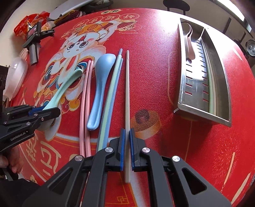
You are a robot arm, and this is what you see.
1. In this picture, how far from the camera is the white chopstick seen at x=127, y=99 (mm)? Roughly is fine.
Around 145 mm.
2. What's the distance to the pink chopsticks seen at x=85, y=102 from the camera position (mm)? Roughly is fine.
Around 154 mm.
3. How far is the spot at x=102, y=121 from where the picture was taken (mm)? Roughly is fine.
Around 132 mm.
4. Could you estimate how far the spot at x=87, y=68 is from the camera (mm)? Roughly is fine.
Around 172 mm.
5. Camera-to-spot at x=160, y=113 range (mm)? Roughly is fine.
Around 135 mm.
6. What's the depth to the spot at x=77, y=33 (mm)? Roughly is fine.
Around 249 mm.
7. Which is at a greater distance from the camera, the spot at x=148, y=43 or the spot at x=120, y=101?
The spot at x=148, y=43.
